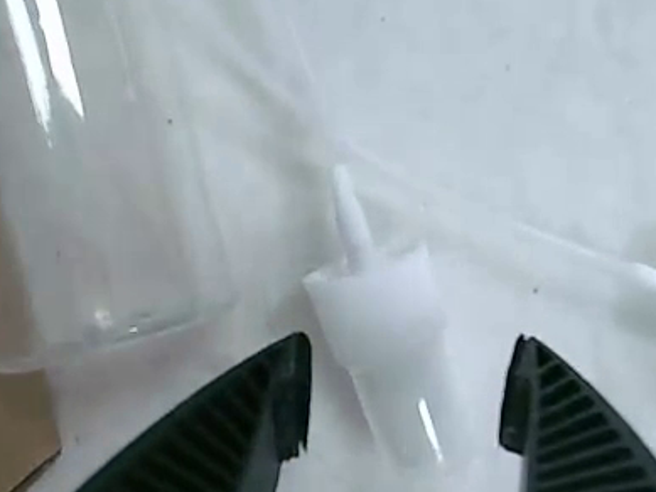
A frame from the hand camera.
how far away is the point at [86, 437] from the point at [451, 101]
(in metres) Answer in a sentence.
The point at [86, 437] lies at a distance from the point at [451, 101] of about 0.101 meters.

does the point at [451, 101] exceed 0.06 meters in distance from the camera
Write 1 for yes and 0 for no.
1

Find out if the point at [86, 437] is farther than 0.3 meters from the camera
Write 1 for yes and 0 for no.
0

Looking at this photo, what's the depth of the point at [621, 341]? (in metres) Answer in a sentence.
The camera is separated from the point at [621, 341] by 0.152 meters.

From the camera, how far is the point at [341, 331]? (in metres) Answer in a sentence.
Along the camera's viewing axis, the point at [341, 331] is 0.138 meters out.

